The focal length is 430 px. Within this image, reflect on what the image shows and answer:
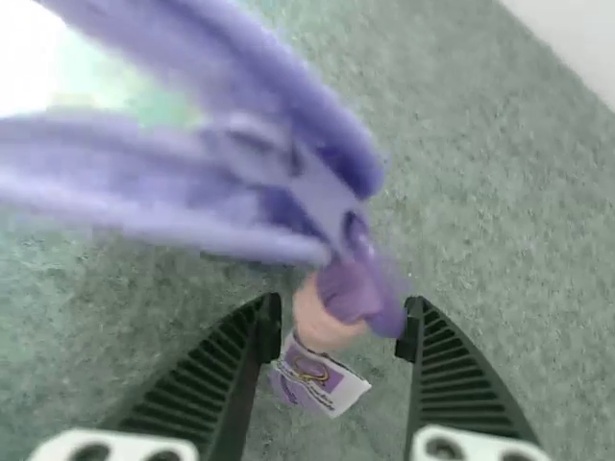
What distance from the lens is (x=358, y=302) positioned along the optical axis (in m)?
0.12

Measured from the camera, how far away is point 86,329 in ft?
0.71

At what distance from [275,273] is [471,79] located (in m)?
0.22

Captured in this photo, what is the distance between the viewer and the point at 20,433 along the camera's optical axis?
0.638ft

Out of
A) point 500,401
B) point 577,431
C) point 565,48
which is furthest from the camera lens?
point 565,48

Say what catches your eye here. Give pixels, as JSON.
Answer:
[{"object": "small printed tag", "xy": [318, 375]}]

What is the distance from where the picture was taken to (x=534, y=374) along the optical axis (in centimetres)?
25.8

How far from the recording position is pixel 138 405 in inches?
3.27

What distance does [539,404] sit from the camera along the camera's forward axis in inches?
9.90

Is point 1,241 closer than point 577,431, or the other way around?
point 1,241

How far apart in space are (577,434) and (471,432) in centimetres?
22.5

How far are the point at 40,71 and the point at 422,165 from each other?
9.77 inches

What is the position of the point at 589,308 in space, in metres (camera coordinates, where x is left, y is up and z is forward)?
(-0.177, -0.051, 0.283)

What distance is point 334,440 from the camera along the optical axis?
0.22m

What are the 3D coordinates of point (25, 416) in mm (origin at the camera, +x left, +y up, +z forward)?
(134, -85, 197)

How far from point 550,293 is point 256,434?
202 millimetres

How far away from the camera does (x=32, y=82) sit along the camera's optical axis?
0.852 feet

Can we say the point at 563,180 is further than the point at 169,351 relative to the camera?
Yes
